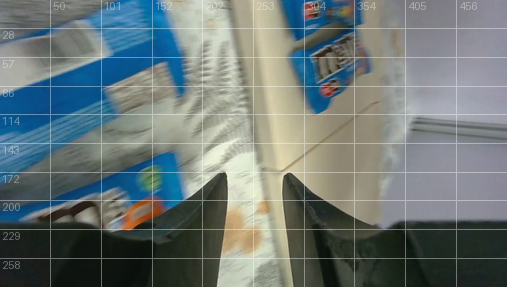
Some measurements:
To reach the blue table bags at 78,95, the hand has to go left.
